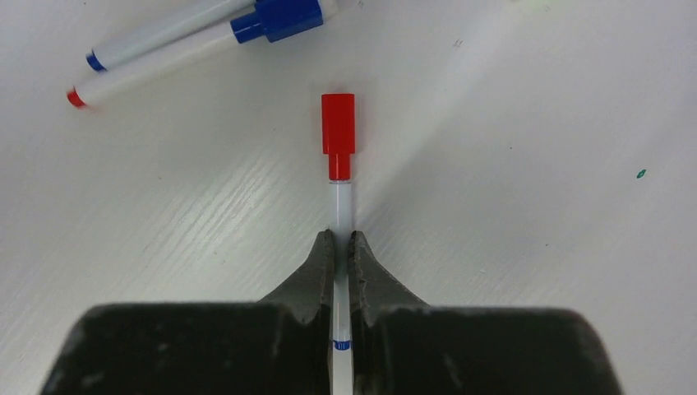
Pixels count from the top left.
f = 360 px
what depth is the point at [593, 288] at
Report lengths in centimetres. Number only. 15.6
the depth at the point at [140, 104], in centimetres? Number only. 14.8
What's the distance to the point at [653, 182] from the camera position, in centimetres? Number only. 15.1
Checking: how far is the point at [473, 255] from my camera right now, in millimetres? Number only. 154
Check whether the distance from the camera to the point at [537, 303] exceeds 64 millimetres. yes
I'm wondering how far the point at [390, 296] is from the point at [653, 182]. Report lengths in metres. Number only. 0.143
